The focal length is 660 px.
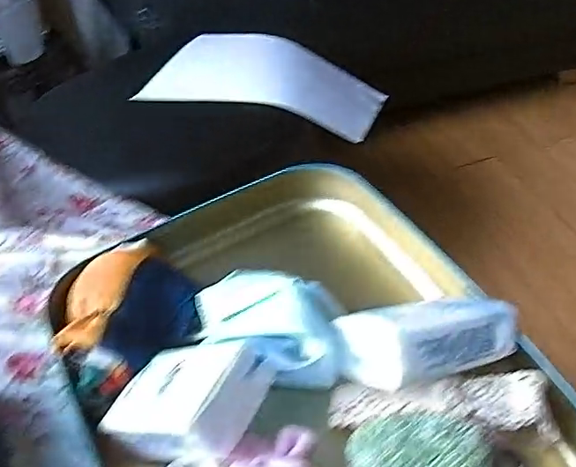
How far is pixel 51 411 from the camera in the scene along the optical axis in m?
0.302

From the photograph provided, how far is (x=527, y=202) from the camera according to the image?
94.8 cm

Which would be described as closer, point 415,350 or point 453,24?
point 415,350

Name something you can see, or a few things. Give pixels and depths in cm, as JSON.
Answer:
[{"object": "teal-rimmed gold tin tray", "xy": [373, 200], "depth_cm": 36.3}]

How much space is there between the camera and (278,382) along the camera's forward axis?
0.289 metres

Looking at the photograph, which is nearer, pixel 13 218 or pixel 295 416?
pixel 295 416

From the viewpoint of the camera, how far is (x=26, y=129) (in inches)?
27.56

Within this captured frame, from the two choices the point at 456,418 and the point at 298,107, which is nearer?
the point at 456,418

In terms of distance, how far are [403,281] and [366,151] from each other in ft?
2.375

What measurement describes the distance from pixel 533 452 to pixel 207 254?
0.211 m

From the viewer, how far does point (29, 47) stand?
975mm

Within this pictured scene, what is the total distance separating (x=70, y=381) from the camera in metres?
0.288

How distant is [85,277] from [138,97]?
1.403 feet

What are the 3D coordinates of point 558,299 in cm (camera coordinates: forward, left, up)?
(80.0, -35.1, -7.2)

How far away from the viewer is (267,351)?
0.895 feet

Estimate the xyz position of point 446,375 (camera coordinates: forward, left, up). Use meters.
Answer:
(0.265, -0.067, -0.057)

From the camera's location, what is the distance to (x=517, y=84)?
120.2 cm

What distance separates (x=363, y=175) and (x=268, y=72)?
32.9 cm
